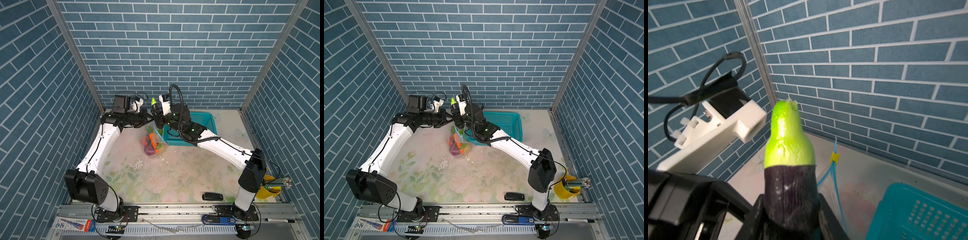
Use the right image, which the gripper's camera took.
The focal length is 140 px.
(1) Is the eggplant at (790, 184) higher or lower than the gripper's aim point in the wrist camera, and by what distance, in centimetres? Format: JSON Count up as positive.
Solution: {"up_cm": 2.6}
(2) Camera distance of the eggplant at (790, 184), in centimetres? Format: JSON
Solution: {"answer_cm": 7.4}
